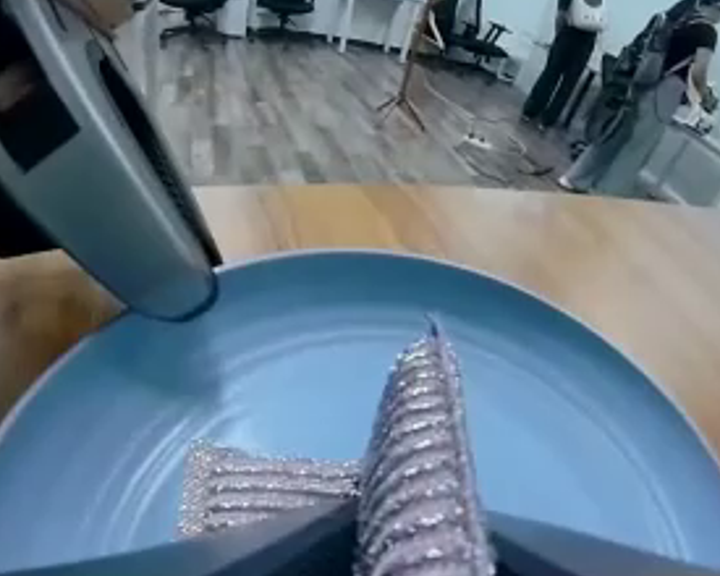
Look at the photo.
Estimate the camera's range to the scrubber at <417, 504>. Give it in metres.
Its depth is about 0.068 m.
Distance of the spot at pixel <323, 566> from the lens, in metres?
Estimated at 0.075 m.
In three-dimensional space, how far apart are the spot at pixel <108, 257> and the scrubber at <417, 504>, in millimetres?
approx 100 mm
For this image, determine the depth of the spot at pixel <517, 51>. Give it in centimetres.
Approximately 456.3 cm.
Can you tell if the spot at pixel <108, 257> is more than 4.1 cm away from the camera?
Yes
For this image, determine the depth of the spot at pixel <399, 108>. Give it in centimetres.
The spot at pixel <399, 108> sits about 290.7 cm away.
